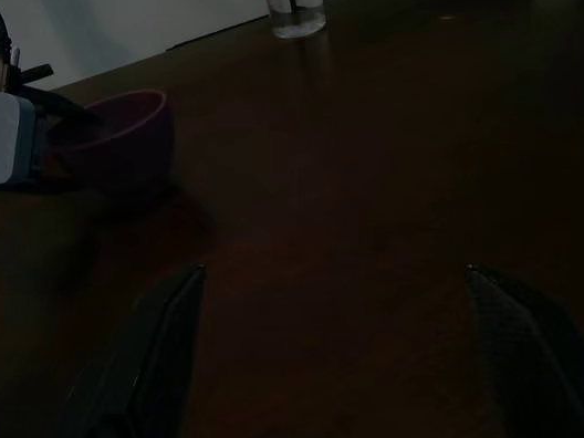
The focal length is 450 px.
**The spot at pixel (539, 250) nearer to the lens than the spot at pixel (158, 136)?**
yes

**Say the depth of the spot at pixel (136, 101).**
~13.7 inches

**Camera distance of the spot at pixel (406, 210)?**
~10.1 inches

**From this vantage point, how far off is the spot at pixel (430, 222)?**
~9.6 inches

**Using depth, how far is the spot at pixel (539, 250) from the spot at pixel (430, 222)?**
~2.1 inches

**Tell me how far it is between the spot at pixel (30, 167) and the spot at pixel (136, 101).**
~5.1 inches

